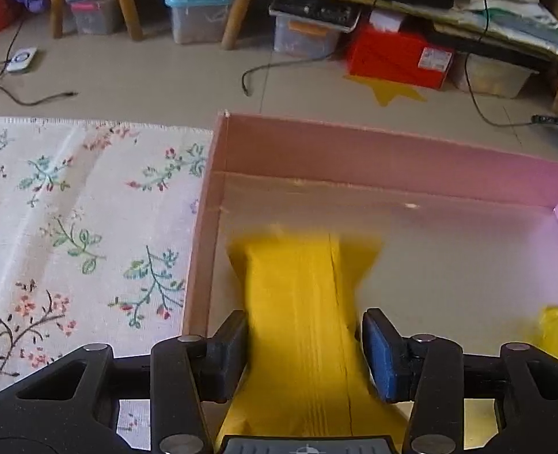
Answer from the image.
Is the surface at (141, 45) nearer the camera than the surface at (154, 299), or is it the reverse?
the surface at (154, 299)

Can you tell how far the surface at (91, 382) is from the camera in centimetres?
about 7.8 cm

Please tell me the depth of the surface at (436, 99) as seen from the camera. (in centimetres)
about 92.6 cm

